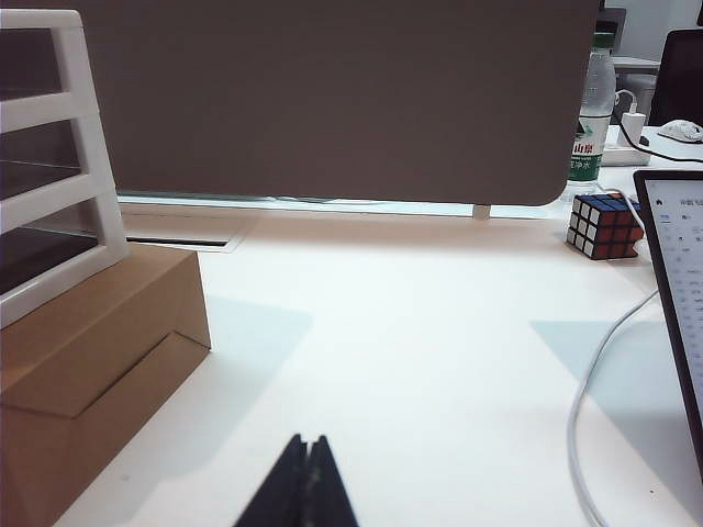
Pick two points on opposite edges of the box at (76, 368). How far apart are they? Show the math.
Physical span ≈ 10.1 cm
Endpoints: (21, 318), (140, 427)
Span in the image = √((140 - 21)² + (427 - 318)²) = 161 px
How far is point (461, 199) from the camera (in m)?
0.671
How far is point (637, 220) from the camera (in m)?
0.564
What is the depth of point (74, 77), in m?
0.291
